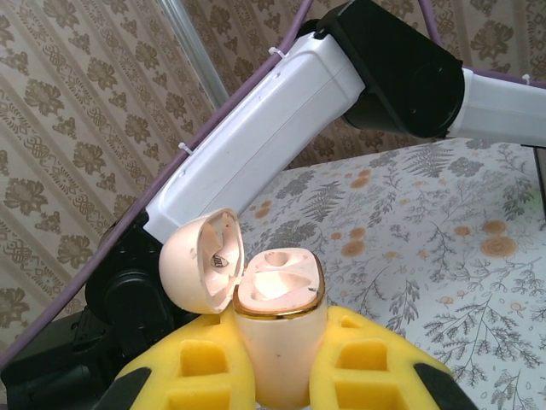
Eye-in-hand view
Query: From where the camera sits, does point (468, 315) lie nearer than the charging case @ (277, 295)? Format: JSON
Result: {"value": false}
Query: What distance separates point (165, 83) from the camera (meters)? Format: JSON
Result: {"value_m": 0.871}
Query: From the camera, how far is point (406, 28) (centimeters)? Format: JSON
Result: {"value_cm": 22.5}
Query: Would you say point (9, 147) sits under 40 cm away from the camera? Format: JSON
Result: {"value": false}
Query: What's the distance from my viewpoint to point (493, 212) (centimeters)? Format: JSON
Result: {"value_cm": 47.9}
